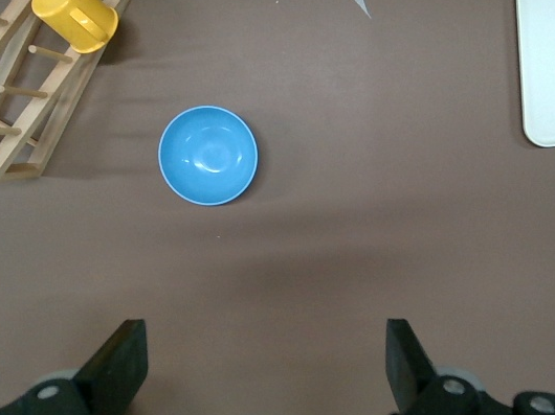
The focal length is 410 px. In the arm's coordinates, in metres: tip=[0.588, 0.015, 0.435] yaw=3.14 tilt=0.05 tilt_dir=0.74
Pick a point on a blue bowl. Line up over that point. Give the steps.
Blue bowl: pixel (207, 154)
Going straight down, the gripper lands at: (298, 181)
Gap right in the picture ~ -0.129 m
Gap up in the picture ~ 0.042 m
Picture right, in the arm's axes = (cos(yaw), sin(yaw)) = (cos(3.14), sin(3.14)) = (-1.000, 0.002)
Picture up, in the arm's axes = (-sin(yaw), cos(yaw)) = (-0.002, -1.000)
Move = gap right * picture right + gap up * picture up = -0.129 * (-1.000, 0.002) + 0.042 * (-0.002, -1.000) = (0.129, -0.042) m
Target = tip + move = (0.588, 0.015) + (0.129, -0.042) = (0.717, -0.027) m
Distance to move = sqrt(0.129**2 + (-0.042)**2) = 0.136 m
Lined up already (within 0.02 m)? 0.136 >= 0.02, so no
